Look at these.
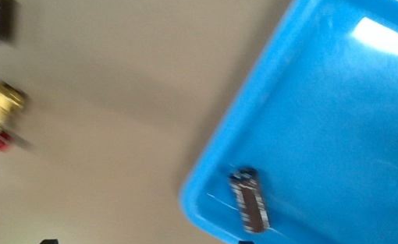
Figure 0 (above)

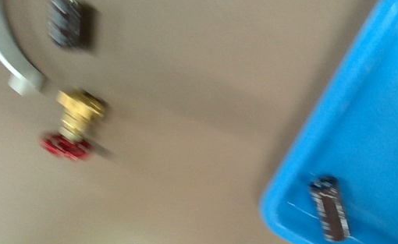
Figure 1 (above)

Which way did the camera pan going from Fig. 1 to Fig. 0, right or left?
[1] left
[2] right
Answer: [2]
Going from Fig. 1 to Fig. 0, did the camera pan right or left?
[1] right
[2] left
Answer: [1]
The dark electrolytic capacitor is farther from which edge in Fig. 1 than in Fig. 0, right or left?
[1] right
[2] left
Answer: [2]
